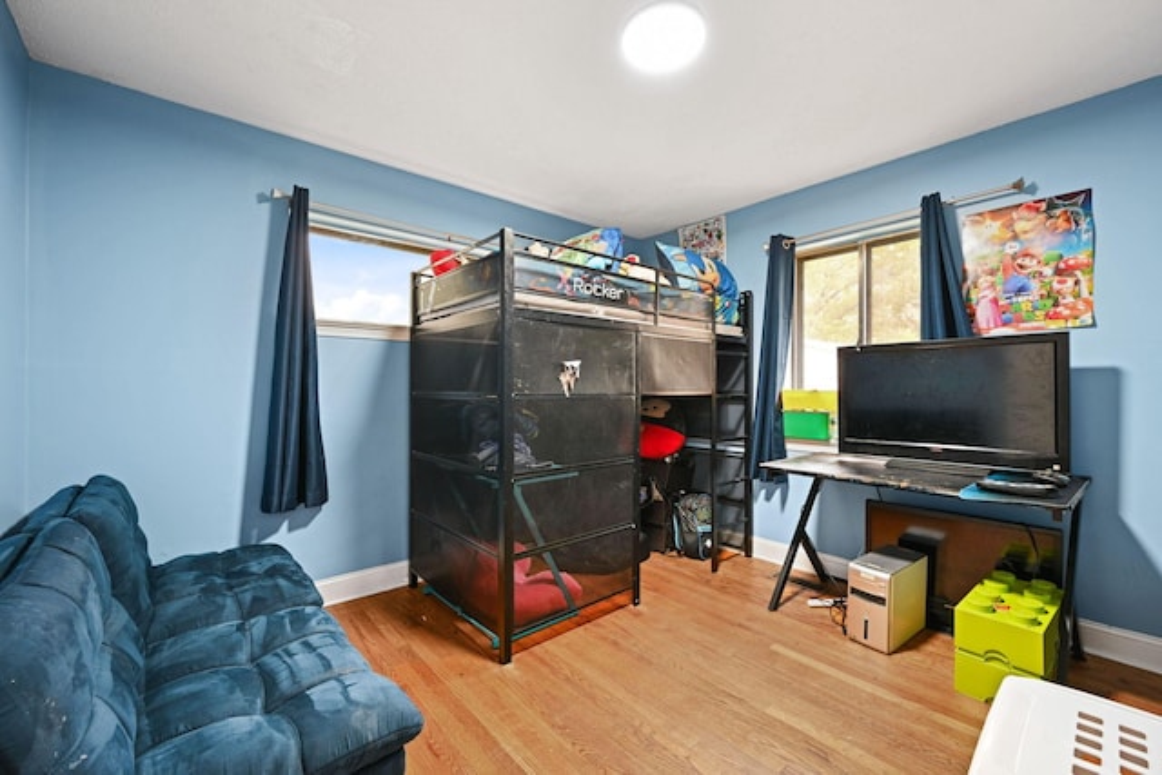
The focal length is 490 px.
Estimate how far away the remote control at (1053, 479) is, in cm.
197.9
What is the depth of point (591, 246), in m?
2.689
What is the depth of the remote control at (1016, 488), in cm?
186.4
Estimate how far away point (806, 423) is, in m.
3.115
